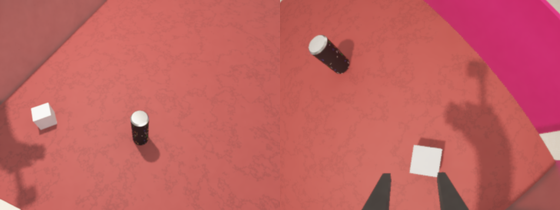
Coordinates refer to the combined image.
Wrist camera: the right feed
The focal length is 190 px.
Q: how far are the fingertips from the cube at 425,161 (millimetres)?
269 millimetres, roughly.
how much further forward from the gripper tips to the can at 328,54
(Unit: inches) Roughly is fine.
Roughly 13 inches.
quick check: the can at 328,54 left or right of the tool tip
Left, no doubt.
